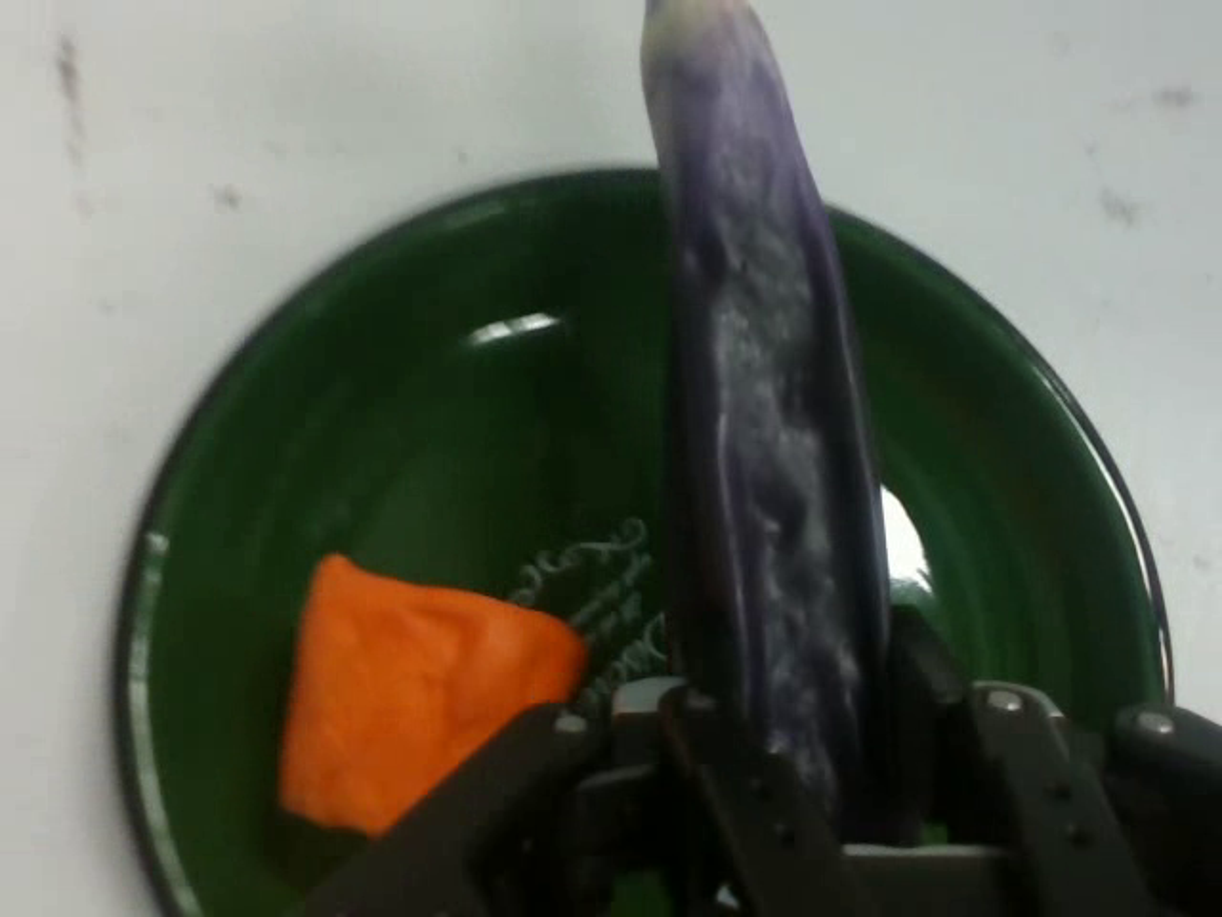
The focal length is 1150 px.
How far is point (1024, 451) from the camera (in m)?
0.275
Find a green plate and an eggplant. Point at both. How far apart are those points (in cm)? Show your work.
Green plate: pixel (289, 516), depth ≈ 27.1 cm
Eggplant: pixel (764, 478), depth ≈ 16.5 cm
Difference across the image ≈ 9.8 cm
Depth difference = 27.1 - 16.5 = 10.6 cm
Distance = √(difference across the image² + depth difference²) = √(9.8² + 10.6²) = 14.4 cm
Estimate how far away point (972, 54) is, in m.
0.325
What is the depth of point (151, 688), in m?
0.238
